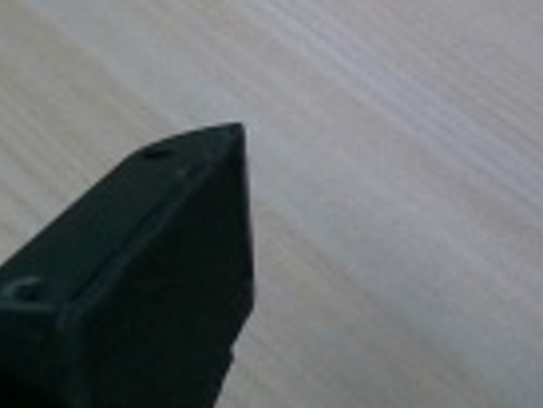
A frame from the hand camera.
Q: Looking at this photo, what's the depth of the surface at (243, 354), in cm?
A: approx. 15.2 cm
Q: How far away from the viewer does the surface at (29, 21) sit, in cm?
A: approx. 19.9 cm
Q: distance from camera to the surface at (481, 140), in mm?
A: approx. 162 mm
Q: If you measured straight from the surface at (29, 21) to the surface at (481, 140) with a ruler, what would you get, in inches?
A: approx. 4.0 in
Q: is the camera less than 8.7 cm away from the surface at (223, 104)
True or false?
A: false
